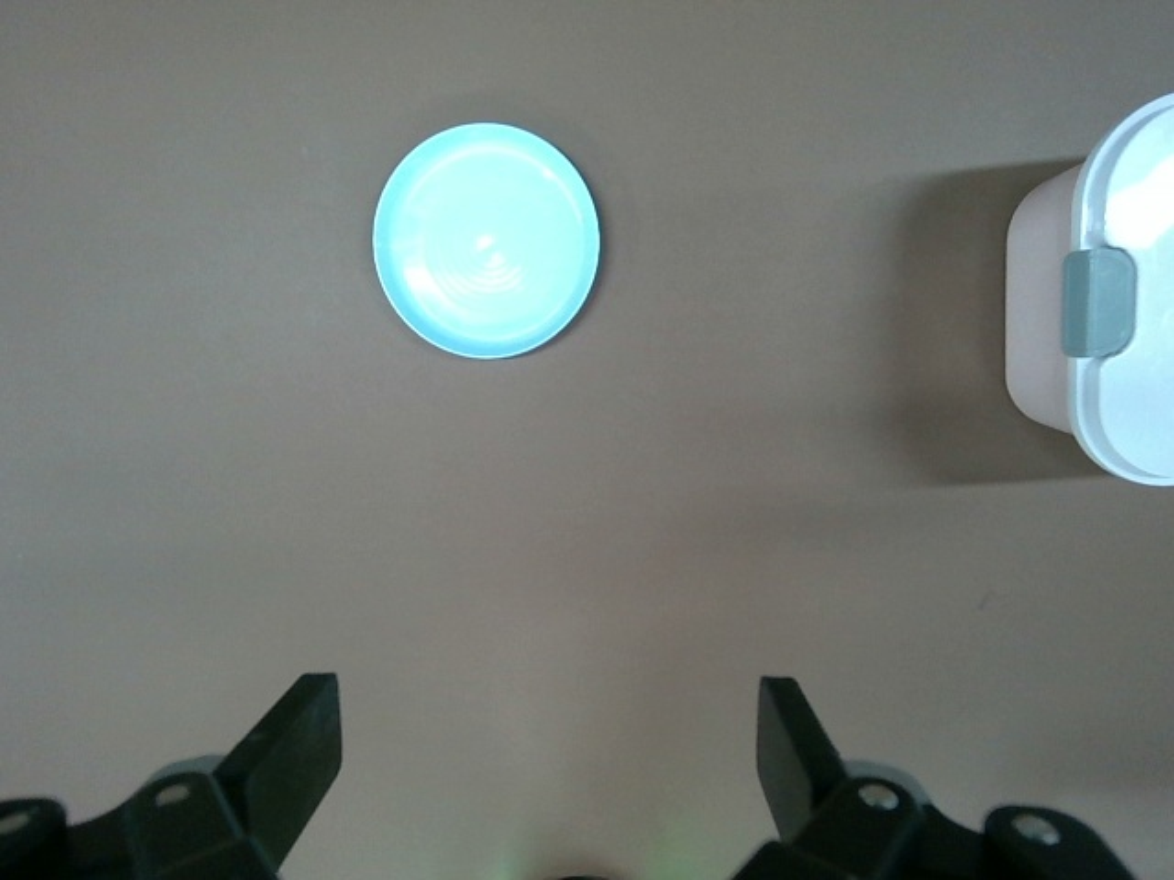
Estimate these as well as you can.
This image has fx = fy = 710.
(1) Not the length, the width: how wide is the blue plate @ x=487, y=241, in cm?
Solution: About 18.6 cm.
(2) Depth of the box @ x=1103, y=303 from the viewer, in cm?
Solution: About 42.7 cm.
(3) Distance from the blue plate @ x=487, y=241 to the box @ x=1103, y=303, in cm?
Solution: About 43.5 cm.
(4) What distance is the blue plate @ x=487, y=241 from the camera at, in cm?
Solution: About 58.4 cm.
